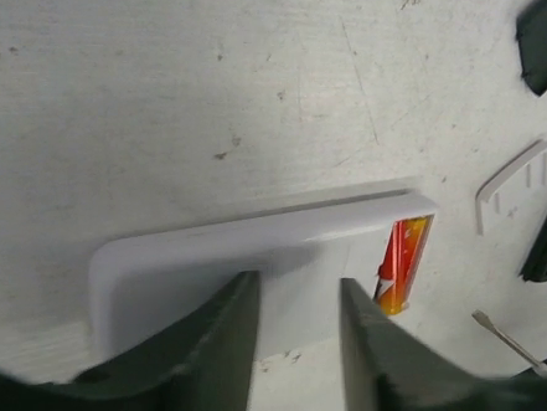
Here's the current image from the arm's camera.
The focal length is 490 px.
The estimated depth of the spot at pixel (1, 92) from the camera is 113 mm.
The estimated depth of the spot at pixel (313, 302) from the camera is 171 mm.
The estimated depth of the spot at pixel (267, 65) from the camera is 142 mm.
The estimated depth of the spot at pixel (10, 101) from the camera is 115 mm.
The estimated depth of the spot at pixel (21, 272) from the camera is 134 mm.
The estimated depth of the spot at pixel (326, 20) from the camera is 145 mm.
